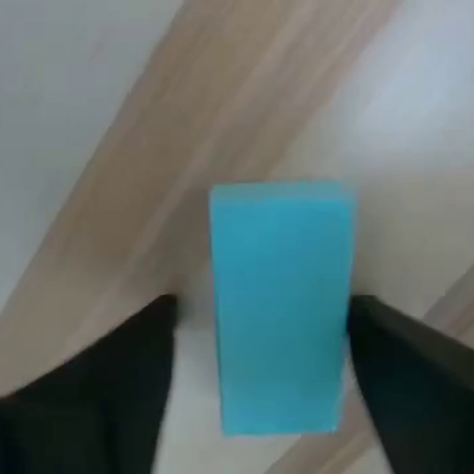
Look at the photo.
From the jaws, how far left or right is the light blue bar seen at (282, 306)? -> Probably 0.2 centimeters to the right.
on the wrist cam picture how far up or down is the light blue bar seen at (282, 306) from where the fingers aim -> Move 1.4 centimeters up.
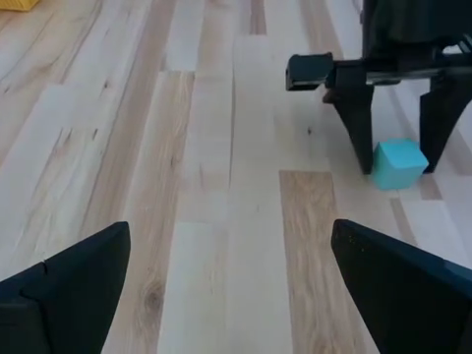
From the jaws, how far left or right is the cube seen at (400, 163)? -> Probably 14.9 centimeters to the right.
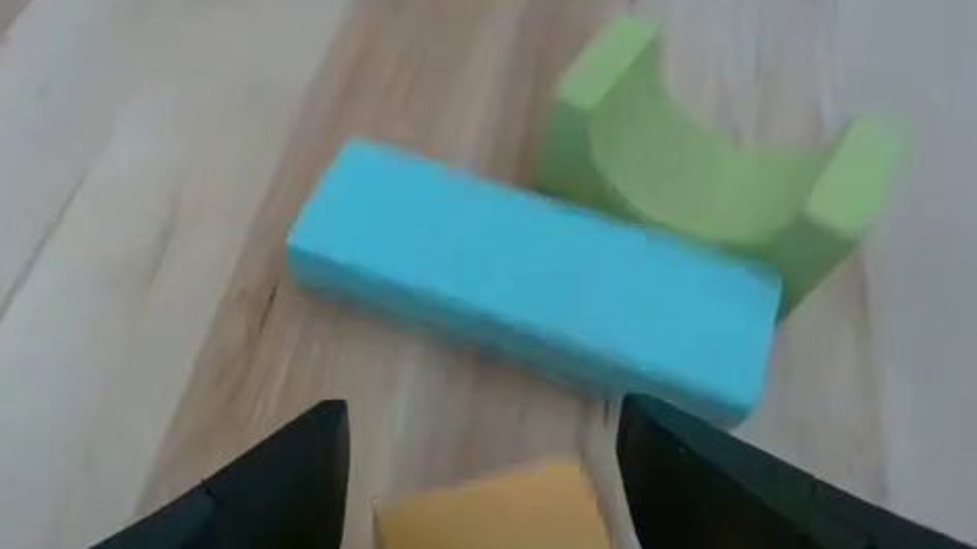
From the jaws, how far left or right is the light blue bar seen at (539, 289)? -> Probably 1.0 centimeters to the right.
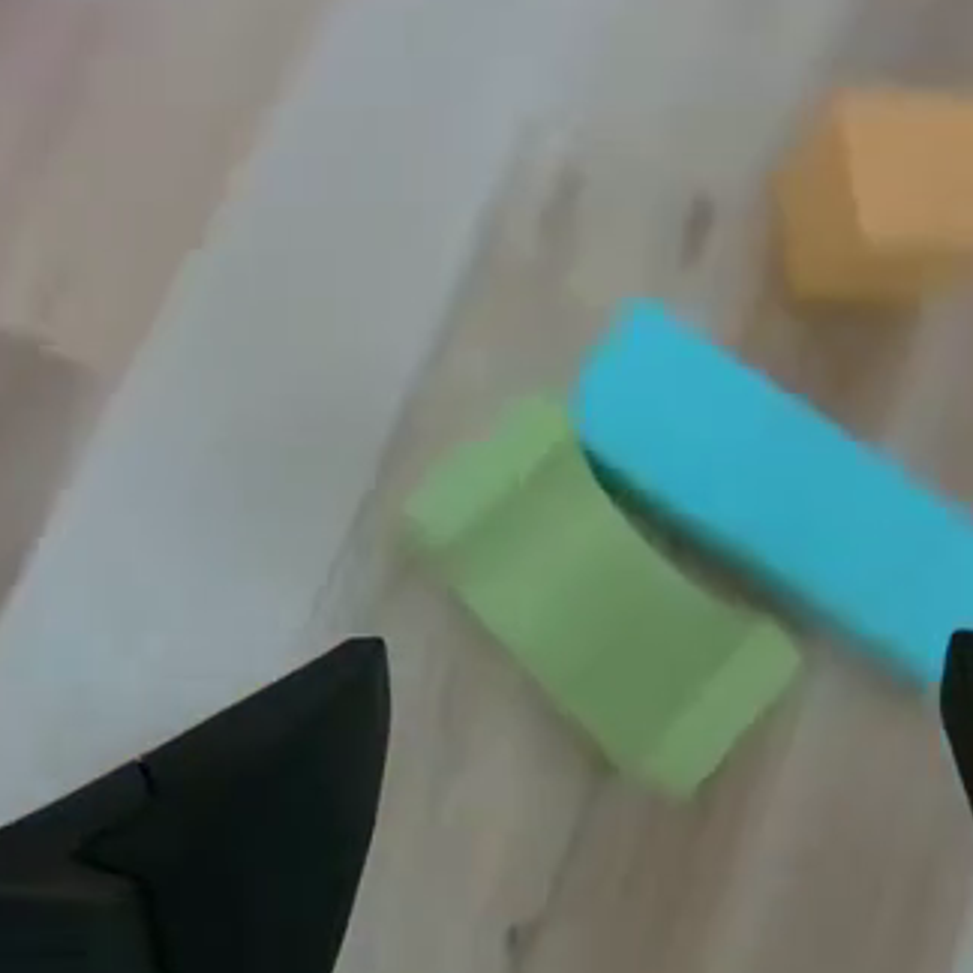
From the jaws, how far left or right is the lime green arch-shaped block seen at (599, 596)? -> Probably 0.7 centimeters to the left.
